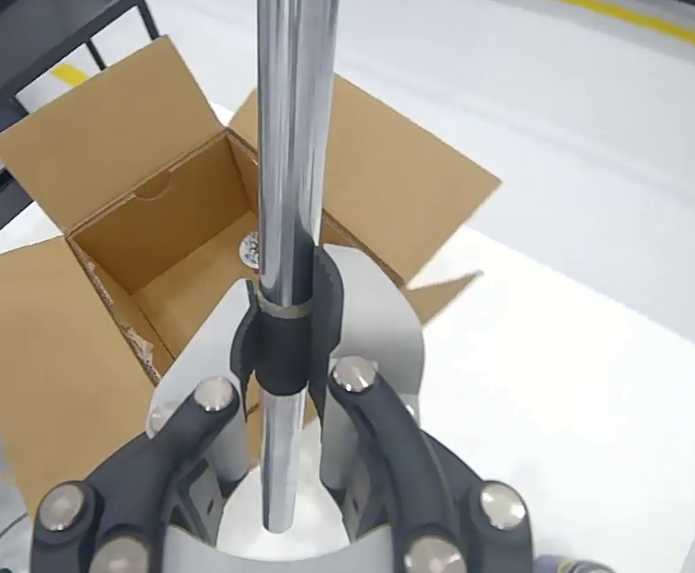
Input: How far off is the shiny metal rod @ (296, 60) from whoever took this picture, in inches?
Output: About 3.3 inches
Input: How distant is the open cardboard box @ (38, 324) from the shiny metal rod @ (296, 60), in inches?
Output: About 16.2 inches
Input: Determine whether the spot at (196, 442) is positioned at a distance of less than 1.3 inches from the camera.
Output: No
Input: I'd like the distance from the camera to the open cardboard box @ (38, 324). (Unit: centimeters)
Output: About 37.2 centimeters
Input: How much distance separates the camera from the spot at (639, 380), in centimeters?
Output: About 51.3 centimeters
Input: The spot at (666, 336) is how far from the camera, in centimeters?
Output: About 53.3 centimeters
